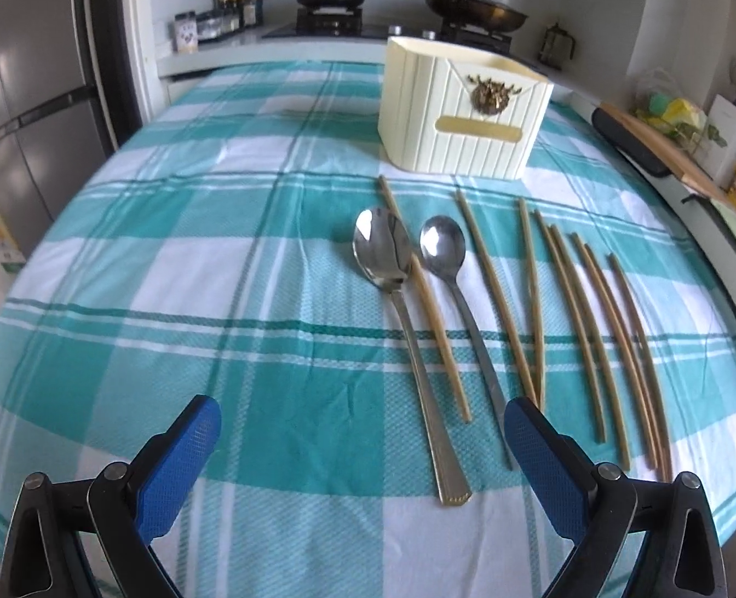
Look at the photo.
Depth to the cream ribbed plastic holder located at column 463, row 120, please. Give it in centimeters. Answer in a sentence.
The cream ribbed plastic holder located at column 463, row 120 sits 28.1 cm from the camera.
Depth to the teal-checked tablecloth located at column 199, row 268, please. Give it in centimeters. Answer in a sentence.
The teal-checked tablecloth located at column 199, row 268 sits 22.1 cm from the camera.
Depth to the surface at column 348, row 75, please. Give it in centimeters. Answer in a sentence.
The surface at column 348, row 75 sits 54.9 cm from the camera.
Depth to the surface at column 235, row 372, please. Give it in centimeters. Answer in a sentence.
The surface at column 235, row 372 sits 17.6 cm from the camera.
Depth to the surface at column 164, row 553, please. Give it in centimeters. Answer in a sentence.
The surface at column 164, row 553 sits 10.5 cm from the camera.
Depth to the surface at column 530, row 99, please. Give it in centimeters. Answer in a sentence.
The surface at column 530, row 99 sits 26.1 cm from the camera.
